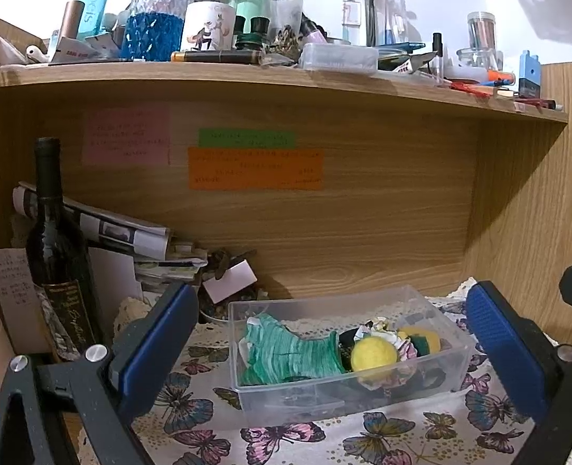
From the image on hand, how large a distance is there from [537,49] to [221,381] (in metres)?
0.727

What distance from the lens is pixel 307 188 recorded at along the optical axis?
50.9 centimetres

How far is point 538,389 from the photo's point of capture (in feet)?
0.176

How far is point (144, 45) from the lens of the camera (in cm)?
24.4

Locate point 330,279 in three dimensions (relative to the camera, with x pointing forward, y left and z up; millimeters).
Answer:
(565, -77, -84)

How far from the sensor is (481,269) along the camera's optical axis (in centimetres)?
55.1

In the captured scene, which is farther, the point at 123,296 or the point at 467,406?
the point at 123,296

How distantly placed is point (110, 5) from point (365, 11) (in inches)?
16.16

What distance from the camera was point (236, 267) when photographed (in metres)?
0.454

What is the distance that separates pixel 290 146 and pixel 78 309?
0.369 m

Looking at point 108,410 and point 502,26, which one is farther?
point 502,26

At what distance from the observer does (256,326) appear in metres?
0.346

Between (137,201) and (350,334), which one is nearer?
(350,334)

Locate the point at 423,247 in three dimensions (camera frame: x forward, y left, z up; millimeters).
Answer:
(586, -262, -33)

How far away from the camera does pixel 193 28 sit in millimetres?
248

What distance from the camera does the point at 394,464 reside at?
231mm

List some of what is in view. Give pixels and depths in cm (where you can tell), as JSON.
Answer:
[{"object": "clear plastic bin", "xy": [279, 395]}, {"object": "green knitted cloth", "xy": [287, 355], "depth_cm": 31.6}, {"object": "patterned scrunchie", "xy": [381, 329], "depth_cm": 35.7}, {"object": "yellow-green sponge", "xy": [422, 341], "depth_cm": 35.3}, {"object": "dark wine bottle", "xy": [55, 258]}]

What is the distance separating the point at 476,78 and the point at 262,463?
49.1 centimetres
